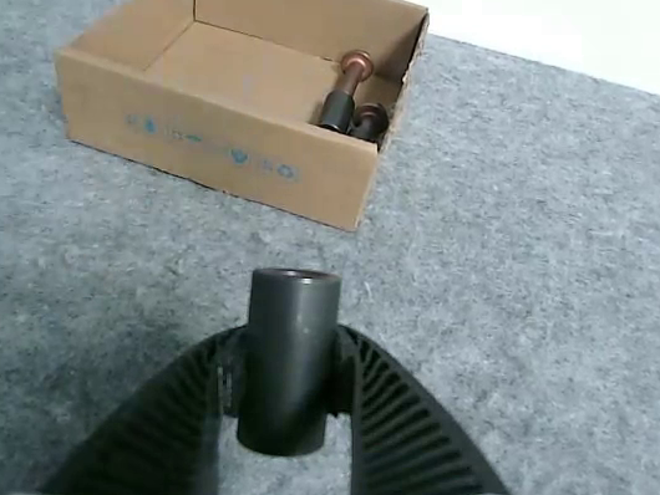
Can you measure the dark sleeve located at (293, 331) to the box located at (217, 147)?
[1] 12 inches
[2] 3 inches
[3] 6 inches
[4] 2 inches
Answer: 3
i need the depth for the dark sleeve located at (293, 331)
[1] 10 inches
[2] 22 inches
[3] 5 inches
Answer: 3
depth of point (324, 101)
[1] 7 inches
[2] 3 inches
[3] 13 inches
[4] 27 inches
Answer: 3
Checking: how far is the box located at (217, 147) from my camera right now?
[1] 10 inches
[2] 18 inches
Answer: 1
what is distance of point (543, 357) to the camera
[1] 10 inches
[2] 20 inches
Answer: 1
